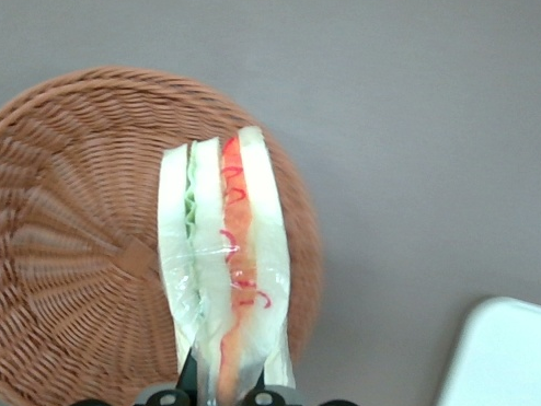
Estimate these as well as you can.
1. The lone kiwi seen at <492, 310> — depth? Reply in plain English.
This image doesn't seem to have a lone kiwi in it.
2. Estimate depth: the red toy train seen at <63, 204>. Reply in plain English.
I'd need a view that shows the red toy train, and this one doesn't.
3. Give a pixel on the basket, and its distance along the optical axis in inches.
<50, 279>, 13.9 inches
